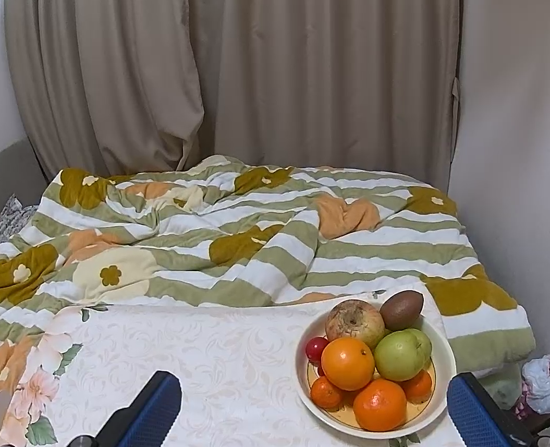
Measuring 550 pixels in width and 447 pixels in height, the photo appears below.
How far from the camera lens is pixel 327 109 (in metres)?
1.354

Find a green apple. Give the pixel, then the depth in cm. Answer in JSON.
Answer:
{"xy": [402, 355], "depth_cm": 28.7}

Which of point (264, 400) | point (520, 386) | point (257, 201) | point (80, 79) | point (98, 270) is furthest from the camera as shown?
point (80, 79)

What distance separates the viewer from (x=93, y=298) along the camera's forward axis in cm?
79.0

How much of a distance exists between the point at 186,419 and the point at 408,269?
2.159 ft

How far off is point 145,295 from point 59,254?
44.7 cm

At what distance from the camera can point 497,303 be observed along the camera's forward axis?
0.518 meters

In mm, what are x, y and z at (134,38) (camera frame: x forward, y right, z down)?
(1141, -625, -839)

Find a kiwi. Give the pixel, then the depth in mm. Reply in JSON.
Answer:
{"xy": [402, 310], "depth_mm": 355}

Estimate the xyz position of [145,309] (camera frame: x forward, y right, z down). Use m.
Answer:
(0.490, -0.219, 0.133)

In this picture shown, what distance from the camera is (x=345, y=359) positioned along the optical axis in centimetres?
29.3

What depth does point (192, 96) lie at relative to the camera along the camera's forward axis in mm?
1266

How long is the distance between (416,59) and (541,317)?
3.747 feet

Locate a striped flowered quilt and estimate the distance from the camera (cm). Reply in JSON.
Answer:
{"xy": [233, 248], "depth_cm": 86.8}

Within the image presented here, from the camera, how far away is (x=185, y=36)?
3.691 ft

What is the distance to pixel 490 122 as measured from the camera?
92.8cm

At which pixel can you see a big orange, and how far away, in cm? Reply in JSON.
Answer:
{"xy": [347, 363], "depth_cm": 29.0}

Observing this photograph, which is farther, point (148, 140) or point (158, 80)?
point (148, 140)

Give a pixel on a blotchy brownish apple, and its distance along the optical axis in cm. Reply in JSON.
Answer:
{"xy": [355, 321], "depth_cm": 35.0}

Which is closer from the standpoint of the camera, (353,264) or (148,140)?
(353,264)

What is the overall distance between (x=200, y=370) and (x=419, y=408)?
10.92 inches

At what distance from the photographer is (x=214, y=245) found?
88.7 cm
